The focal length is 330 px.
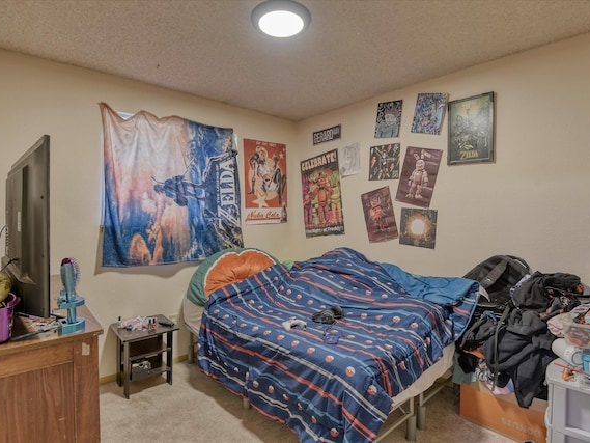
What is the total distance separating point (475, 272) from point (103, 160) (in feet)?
10.0

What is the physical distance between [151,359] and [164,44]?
2386mm

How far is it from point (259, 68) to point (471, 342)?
8.06 ft

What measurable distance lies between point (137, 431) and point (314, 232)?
2455 mm

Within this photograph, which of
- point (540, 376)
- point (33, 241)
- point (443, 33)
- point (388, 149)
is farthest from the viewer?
point (388, 149)

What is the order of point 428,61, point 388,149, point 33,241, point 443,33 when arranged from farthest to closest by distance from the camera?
point 388,149 > point 428,61 > point 443,33 > point 33,241

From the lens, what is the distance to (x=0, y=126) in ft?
7.36

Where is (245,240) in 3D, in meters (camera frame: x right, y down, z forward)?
(-0.54, 0.20, 3.54)

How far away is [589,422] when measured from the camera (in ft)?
4.67

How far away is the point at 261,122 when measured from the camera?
3.69 meters

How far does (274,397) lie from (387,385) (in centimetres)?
65

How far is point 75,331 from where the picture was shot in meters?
1.22

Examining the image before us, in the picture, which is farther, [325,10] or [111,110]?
[111,110]

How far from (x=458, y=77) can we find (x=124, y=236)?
118 inches

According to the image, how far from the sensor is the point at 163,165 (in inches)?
115

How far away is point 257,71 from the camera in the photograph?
2628 millimetres

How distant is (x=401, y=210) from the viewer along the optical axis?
306 cm

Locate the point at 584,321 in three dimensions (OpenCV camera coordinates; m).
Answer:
(1.45, 0.50, 1.68)

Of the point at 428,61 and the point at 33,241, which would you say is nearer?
the point at 33,241

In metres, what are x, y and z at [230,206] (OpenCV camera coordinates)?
(-0.66, -0.15, 3.36)

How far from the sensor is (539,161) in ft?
7.69

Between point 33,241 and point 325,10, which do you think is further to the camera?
point 325,10

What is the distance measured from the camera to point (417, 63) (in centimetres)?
255
